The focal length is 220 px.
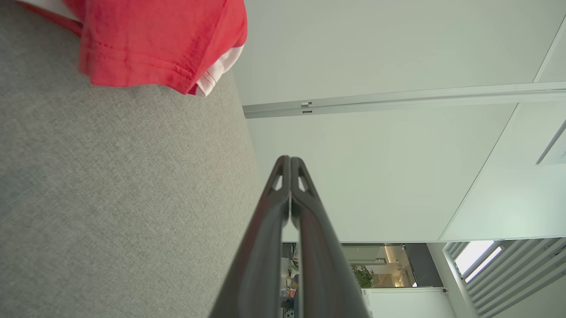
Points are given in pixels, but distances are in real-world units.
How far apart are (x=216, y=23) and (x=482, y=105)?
0.878 m

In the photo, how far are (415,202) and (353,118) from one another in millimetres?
571

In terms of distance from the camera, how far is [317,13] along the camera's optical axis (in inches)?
22.61

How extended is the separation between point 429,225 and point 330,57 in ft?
3.375

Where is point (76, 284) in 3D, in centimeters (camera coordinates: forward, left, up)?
(11.2, 11.3, -7.3)

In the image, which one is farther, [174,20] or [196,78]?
[196,78]

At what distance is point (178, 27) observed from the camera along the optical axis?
0.113 meters

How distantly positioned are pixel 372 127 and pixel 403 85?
17.5cm

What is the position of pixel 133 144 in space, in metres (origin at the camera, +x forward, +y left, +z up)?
(0.147, 0.101, 0.005)

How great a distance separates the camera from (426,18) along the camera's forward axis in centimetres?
55.5

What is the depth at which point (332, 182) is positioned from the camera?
987 millimetres

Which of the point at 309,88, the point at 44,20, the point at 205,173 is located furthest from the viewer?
the point at 309,88

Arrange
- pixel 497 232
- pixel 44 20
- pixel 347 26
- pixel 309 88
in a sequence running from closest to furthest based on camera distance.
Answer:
1. pixel 44 20
2. pixel 347 26
3. pixel 309 88
4. pixel 497 232

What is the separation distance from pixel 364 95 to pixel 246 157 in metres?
0.511

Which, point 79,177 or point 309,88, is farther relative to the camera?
point 309,88

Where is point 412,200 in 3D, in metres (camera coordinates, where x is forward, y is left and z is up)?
(1.003, -0.615, -0.227)

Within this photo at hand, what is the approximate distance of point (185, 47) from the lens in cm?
12.8

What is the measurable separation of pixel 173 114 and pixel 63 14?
0.093 metres

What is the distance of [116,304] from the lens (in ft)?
0.443

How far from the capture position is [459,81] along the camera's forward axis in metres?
0.648

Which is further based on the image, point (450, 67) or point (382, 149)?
point (382, 149)

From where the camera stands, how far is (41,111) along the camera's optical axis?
0.097 m

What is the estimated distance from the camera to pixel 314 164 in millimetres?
930
